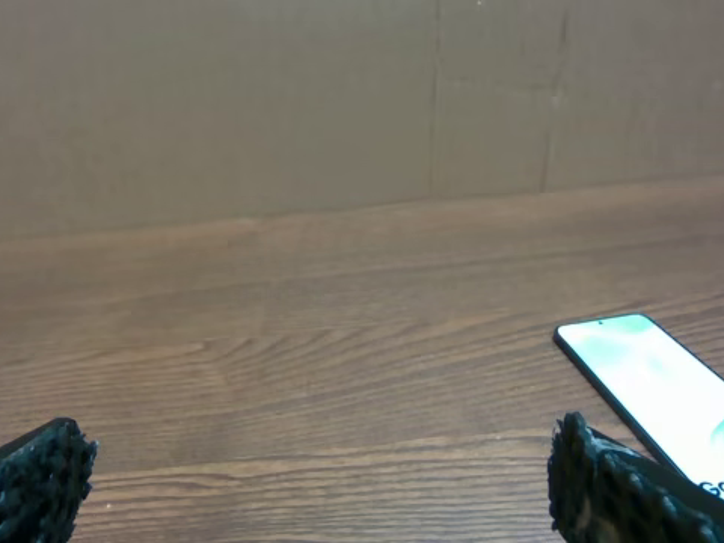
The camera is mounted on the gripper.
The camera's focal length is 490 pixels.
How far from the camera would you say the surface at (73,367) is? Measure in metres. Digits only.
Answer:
0.374
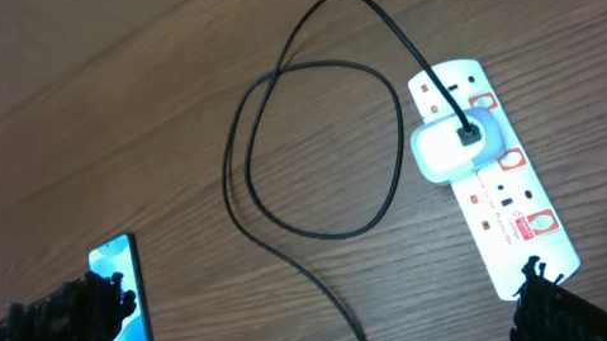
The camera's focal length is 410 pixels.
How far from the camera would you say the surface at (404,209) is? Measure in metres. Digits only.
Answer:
0.384
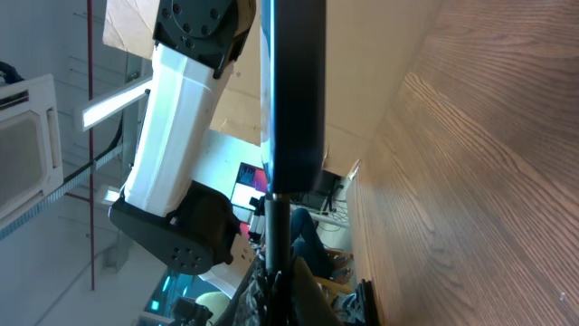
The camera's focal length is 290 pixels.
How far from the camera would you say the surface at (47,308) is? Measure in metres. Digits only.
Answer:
2.919
